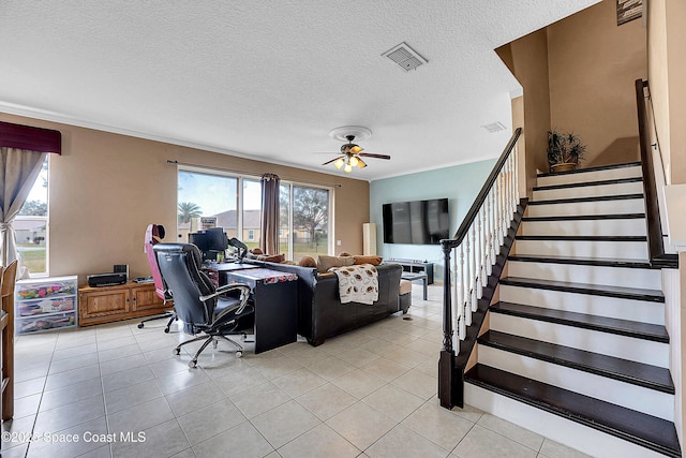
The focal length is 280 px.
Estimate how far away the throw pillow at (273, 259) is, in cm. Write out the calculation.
Endpoints: (259, 259), (285, 258)
Real size ≈ 36.7 cm
Apparent size = sqrt((285 - 259)^2 + (259 - 258)^2) = 26 px
Distance from the camera = focal length * real size / apparent size = 280 * 36.7 / 26 = 395.2 cm
